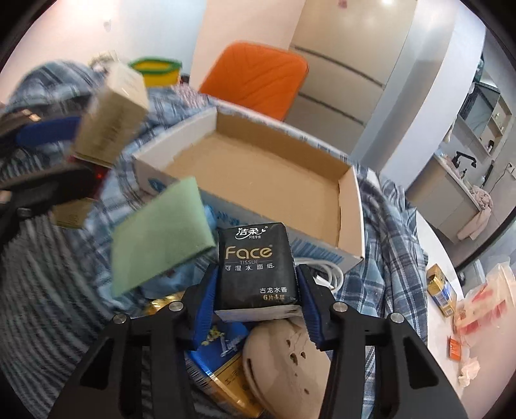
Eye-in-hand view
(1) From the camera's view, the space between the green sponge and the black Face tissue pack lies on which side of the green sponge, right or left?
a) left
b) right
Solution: b
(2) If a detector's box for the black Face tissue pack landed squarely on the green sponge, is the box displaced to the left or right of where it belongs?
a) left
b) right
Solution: a
